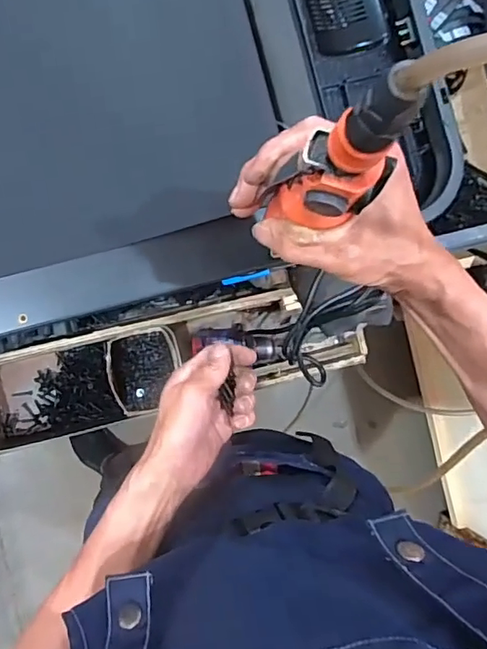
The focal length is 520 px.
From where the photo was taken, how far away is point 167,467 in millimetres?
437

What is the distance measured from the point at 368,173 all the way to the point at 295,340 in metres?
0.360

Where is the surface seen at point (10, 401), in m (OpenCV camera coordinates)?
(-0.376, 0.122, 0.784)

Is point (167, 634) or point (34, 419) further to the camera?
point (34, 419)

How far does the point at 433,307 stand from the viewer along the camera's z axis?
0.377 m

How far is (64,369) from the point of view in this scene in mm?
796

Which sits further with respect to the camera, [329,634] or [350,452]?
[350,452]

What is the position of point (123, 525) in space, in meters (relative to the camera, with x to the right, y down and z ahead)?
(-0.102, 0.165, 0.422)

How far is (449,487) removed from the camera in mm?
1489

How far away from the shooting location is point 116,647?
293mm

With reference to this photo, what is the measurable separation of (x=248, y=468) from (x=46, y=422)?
1.254 feet

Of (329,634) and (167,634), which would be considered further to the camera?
(167,634)

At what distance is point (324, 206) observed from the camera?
290mm

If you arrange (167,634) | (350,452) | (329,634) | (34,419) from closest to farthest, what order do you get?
(329,634) → (167,634) → (34,419) → (350,452)

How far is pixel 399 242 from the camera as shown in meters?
0.341

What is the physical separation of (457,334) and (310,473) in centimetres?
22.2

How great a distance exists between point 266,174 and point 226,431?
10.32 inches

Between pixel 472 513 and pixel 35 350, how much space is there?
1.204 meters

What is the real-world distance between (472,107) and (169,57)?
0.579 meters

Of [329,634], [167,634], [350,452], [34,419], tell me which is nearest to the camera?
[329,634]

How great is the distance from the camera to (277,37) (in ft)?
1.927

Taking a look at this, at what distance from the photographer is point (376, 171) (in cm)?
27.5

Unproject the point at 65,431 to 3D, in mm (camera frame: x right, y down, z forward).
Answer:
(-287, 168, 793)
